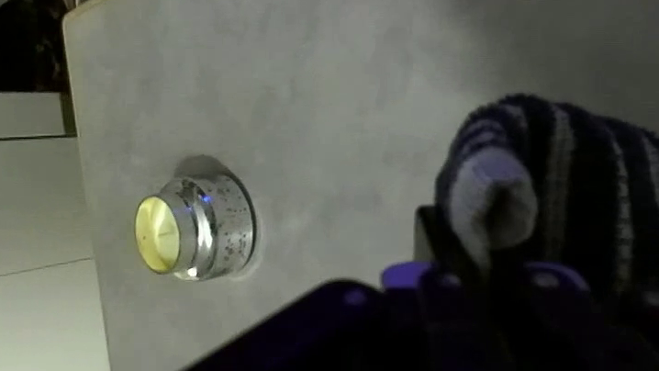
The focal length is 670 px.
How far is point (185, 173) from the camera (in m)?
0.554
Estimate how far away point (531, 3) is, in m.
0.344
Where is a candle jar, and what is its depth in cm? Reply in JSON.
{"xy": [202, 226], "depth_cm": 48.1}
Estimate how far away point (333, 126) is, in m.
0.441
